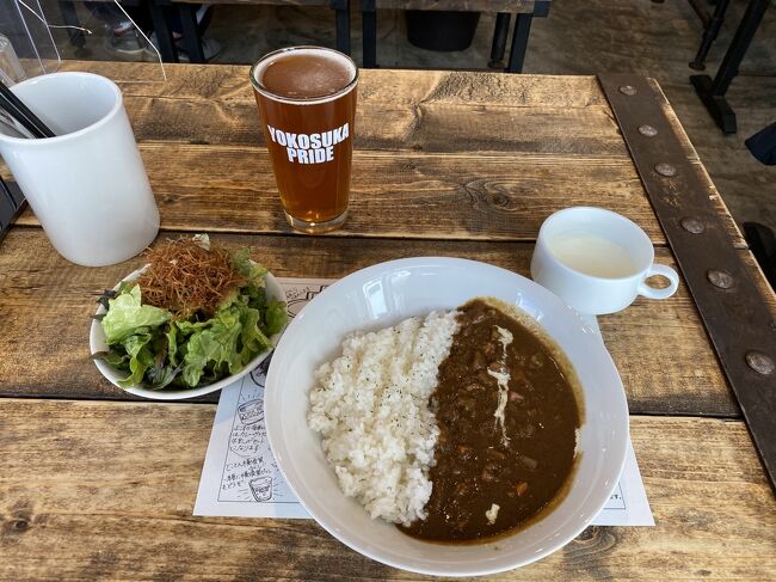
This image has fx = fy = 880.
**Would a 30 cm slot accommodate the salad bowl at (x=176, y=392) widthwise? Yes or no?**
Yes

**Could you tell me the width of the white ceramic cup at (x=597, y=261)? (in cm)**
roughly 8.2 cm

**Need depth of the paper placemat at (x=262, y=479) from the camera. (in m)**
Roughly 0.585 m.

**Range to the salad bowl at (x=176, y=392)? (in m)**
0.591 m or so.

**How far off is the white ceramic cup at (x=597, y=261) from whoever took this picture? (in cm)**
It's about 69.6 cm away.

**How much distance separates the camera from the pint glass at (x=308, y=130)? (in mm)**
660 mm, roughly.

